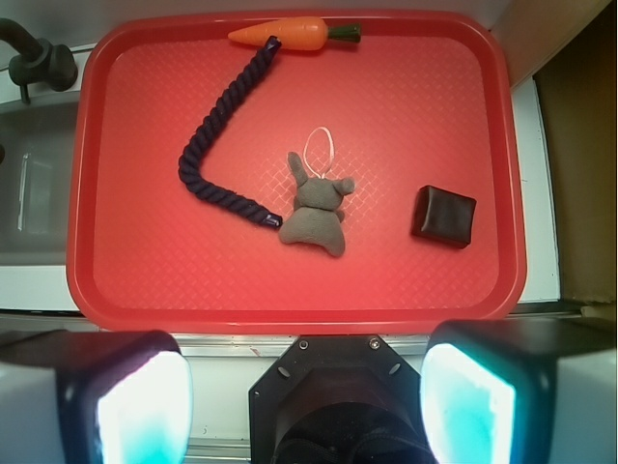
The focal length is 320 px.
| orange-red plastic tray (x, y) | (502,145) |
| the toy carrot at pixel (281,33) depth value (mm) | 298 |
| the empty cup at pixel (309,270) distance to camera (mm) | not in view |
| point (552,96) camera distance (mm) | 299 |
